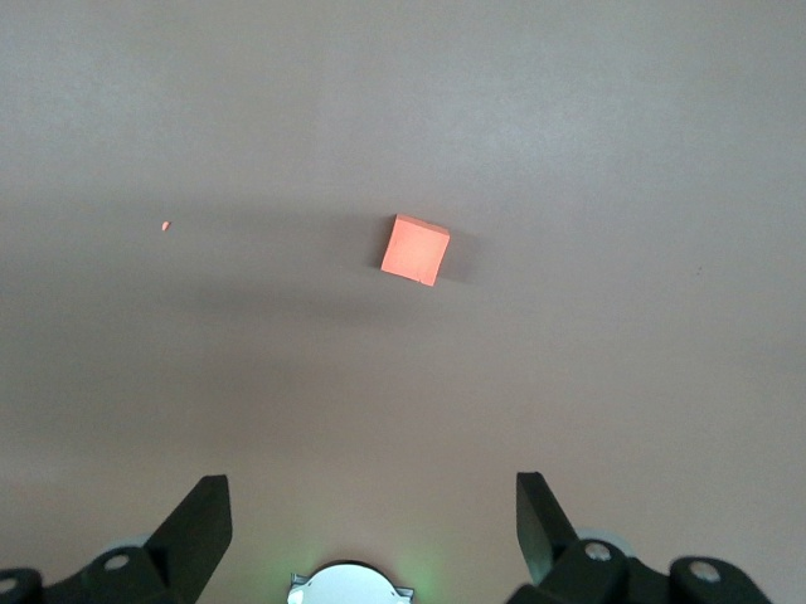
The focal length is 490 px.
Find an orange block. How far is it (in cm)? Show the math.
Location: (418, 249)
Opposite edges: (406, 277), (424, 223)
Size in the image = √((424 − 406)² + (277 − 223)²) = 57 px
Physical size ≈ 6.3 cm
Depth = focal length × physical size ÷ size in the image = 490 × 6.3 ÷ 57 = 54.2 cm
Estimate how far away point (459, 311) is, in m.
0.62
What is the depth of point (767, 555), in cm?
70.3
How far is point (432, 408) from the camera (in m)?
0.66
